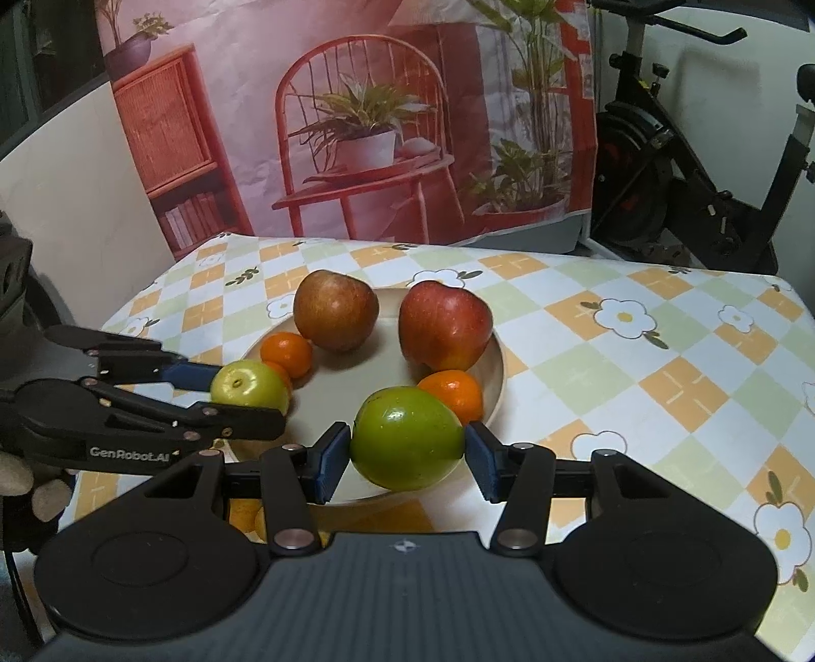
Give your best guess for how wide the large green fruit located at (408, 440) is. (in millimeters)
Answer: In reality, the large green fruit located at (408, 440) is 40mm wide.
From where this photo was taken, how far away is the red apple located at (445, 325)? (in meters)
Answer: The distance between the lens and the red apple located at (445, 325) is 0.224m.
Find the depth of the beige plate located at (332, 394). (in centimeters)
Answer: The beige plate located at (332, 394) has a depth from the camera of 26.6cm.
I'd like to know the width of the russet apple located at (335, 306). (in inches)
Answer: The breadth of the russet apple located at (335, 306) is about 2.5in.
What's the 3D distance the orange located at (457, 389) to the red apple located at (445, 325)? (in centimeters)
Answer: From the orange located at (457, 389) to the red apple located at (445, 325) it is 3.9cm.
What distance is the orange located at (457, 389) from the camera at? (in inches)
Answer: In this image, the depth of the orange located at (457, 389) is roughly 8.2in.
